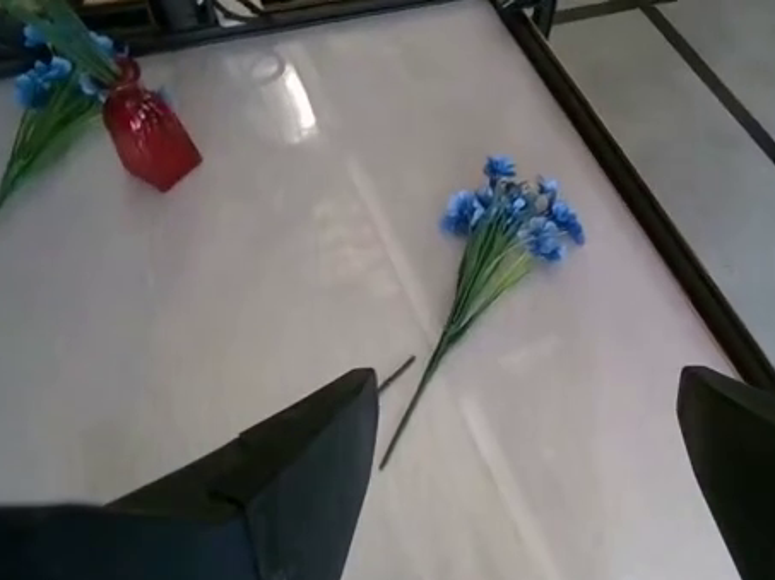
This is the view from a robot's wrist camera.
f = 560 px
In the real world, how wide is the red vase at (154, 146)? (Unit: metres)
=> Somewhere near 0.057 m.
